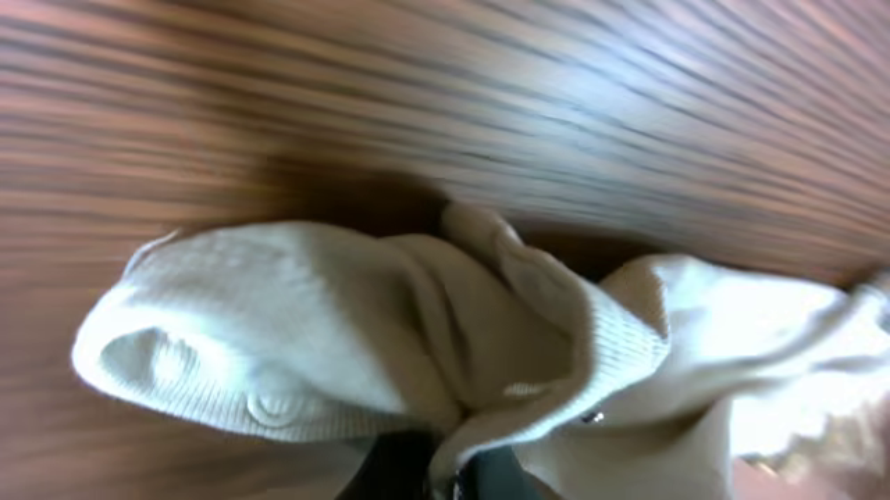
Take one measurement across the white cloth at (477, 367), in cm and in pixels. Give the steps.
Real size: about 4.0 cm
Edges: (460, 465), (504, 224)
Size in the image = sqrt((504 - 460)^2 + (465 - 224)^2) = 245 px
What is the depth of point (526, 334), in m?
0.084
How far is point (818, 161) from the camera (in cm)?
11.5
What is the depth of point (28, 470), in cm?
6.8
